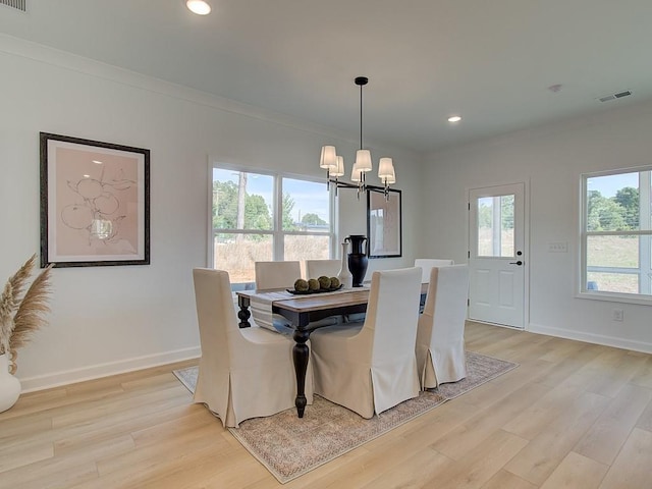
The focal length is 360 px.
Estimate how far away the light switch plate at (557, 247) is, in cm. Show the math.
Edges: (548, 247), (568, 247)
True span ≈ 25.0 cm
Span in pixels = 568 − 548 = 20 px
Depth = focal length × true span / span in pixels = 360 × 25.0 / 20 = 450.0 cm
